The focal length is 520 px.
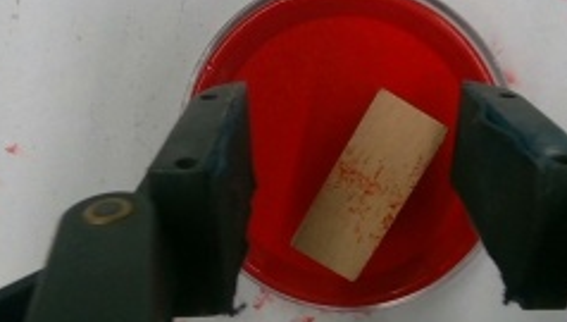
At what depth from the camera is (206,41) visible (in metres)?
0.137

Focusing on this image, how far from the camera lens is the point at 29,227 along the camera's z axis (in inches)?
6.14

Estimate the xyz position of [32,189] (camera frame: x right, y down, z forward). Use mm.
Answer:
(-71, 8, 154)

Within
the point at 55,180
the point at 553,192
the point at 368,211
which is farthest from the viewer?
the point at 55,180

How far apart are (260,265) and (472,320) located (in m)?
0.059

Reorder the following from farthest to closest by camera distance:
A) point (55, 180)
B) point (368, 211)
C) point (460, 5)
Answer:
point (55, 180)
point (460, 5)
point (368, 211)

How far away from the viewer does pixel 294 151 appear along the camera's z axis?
0.125m

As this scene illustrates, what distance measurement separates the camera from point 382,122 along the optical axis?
0.102m

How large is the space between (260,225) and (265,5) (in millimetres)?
52

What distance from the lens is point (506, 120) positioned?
0.083 metres

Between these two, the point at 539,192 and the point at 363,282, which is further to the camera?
the point at 363,282

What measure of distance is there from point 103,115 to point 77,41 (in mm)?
21

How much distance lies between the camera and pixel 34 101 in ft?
0.490

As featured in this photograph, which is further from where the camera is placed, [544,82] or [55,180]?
[55,180]

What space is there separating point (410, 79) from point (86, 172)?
0.305 feet

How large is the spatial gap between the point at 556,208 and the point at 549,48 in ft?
0.213

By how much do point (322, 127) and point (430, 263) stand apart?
4.1 cm

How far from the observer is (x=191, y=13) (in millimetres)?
136

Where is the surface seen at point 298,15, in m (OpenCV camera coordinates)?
(0.004, -0.033, 0.118)

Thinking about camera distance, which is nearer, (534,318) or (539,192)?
(539,192)

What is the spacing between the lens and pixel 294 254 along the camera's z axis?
12.8cm

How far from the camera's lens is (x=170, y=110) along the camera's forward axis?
0.142m

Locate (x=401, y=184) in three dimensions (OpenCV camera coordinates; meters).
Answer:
(0.024, 0.005, 0.102)
